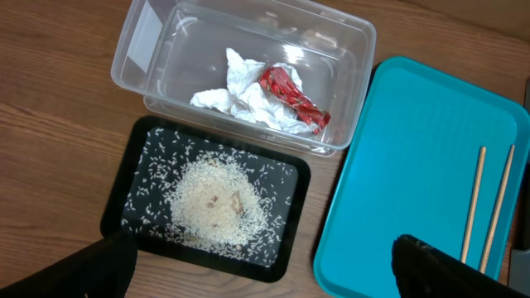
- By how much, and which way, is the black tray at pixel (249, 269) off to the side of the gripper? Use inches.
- 1.0 inches left
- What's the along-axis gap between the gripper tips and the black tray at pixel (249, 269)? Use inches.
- Approx. 8.8 inches
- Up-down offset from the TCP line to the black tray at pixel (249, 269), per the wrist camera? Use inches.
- 11.0 inches down
